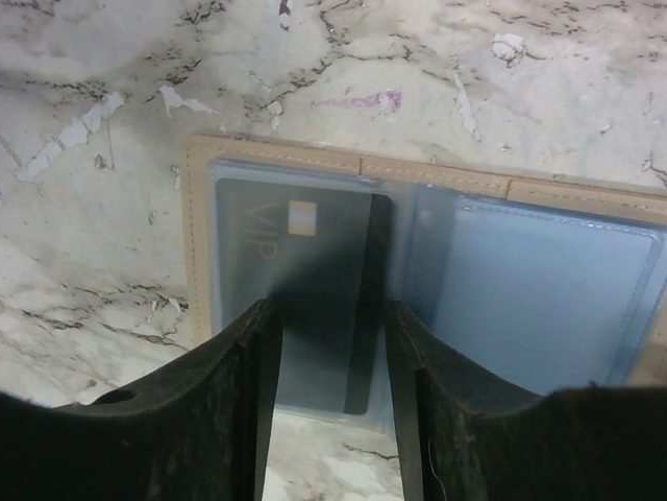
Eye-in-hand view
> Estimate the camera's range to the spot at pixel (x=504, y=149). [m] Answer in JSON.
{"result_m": 0.12}
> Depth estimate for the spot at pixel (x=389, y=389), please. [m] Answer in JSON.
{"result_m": 0.17}
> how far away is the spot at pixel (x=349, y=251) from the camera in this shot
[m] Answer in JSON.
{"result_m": 0.15}
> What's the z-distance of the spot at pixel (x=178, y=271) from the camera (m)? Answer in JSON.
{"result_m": 0.17}
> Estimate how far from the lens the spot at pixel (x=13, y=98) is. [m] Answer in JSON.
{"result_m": 0.16}
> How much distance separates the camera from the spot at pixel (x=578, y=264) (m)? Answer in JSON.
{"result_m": 0.13}
